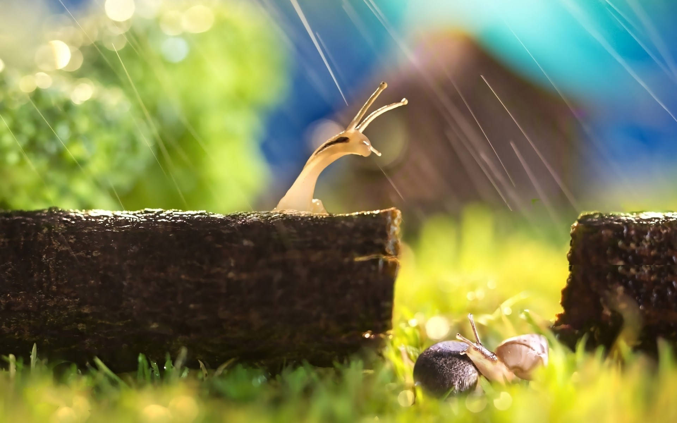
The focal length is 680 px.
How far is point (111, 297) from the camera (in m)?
0.160
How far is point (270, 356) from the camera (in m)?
0.163
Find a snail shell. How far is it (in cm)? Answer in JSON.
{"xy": [445, 369], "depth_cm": 15.0}
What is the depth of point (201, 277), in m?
0.159
